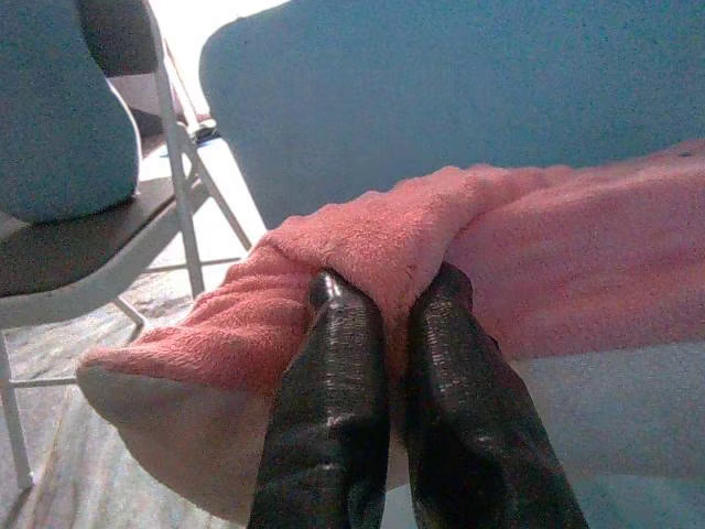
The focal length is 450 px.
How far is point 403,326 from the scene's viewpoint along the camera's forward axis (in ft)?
0.255

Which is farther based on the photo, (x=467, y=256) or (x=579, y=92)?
(x=579, y=92)

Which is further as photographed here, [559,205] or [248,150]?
[248,150]

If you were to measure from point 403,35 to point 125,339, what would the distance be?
3.364 feet

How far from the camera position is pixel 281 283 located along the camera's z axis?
111 mm

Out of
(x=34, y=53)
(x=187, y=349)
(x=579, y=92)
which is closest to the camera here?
(x=187, y=349)

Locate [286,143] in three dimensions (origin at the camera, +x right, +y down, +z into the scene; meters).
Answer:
(-0.049, -0.082, 0.312)

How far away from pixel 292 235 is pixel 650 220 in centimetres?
8.6

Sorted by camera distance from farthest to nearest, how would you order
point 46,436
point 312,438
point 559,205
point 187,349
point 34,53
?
point 46,436 → point 34,53 → point 559,205 → point 187,349 → point 312,438

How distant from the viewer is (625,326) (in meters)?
0.095

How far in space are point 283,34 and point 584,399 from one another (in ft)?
0.914

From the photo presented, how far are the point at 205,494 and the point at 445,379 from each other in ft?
0.214

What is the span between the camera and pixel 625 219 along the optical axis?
0.346 ft

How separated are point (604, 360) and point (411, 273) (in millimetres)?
48

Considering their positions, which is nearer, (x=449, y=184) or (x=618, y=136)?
(x=449, y=184)

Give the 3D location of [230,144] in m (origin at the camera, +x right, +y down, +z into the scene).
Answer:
(-0.088, -0.082, 0.313)

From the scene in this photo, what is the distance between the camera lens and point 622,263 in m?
0.103

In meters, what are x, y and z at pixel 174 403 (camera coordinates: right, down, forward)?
(-0.035, 0.027, 0.087)

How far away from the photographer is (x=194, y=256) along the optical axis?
0.681 metres

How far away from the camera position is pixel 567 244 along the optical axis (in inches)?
4.19

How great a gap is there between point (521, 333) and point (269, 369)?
0.185ft

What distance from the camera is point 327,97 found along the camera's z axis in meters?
0.301

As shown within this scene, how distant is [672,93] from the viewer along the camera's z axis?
0.298 meters
